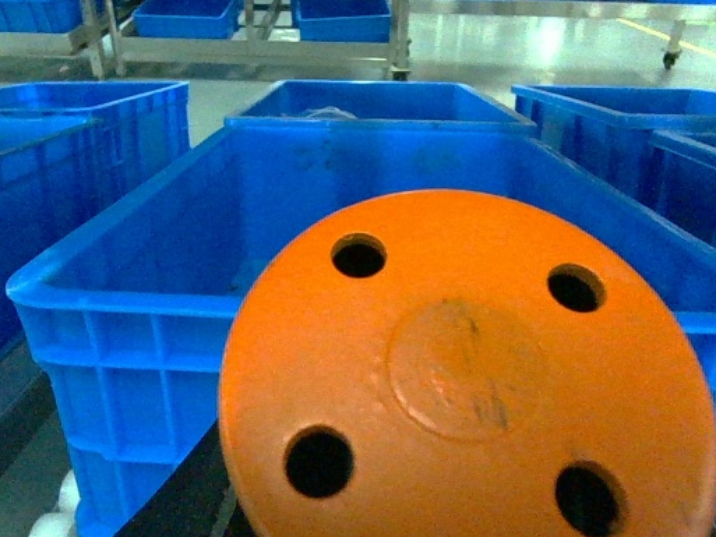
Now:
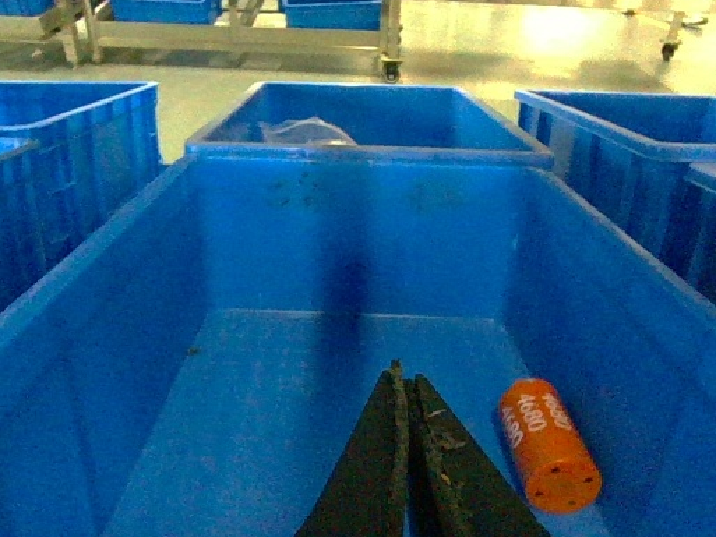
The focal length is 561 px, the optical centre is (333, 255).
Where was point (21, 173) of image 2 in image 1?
[89, 143]
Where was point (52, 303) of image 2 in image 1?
[149, 199]
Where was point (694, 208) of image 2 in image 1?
[659, 167]
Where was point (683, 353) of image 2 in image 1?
[617, 238]
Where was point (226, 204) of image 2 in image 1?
[259, 167]
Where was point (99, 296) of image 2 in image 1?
[174, 209]
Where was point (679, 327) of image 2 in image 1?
[614, 220]
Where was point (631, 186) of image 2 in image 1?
[607, 154]
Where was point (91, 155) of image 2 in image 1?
[136, 139]
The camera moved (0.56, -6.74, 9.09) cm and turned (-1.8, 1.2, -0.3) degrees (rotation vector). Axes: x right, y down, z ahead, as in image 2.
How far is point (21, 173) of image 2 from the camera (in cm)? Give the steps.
Same point in image 1: (89, 143)
Lens distortion: small
With the camera's turn undone = (89, 143) rotated by (1.8, -1.2, 0.3) degrees = (74, 122)
Disparity in x = 74 - 21 = 53 px
Pixels from centre = 74 - 333 = -259 px
Depth = (focal length * move right - pixels from centre * move ahead) / disparity = (561 * 0.56 - (-259) * 9.09) / 53 = (314.16 - (-2354.31)) / 53 = 2668.47 / 53 = 50.3 cm
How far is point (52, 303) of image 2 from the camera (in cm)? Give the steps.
Same point in image 1: (149, 199)
Lens distortion: small
With the camera's turn undone = (149, 199) rotated by (1.8, -1.2, 0.3) degrees = (136, 180)
Disparity in y = 180 - 303 = -123 px
Pixels from centre = 180 - 255 = -75 px
Depth = (focal length * move down - pixels from centre * move ahead) / disparity = (561 * (-6.74) - (-75) * 9.09) / (-123) = (-3781.14 - (-681.75)) / (-123) = -3099.39 / (-123) = 25.2 cm
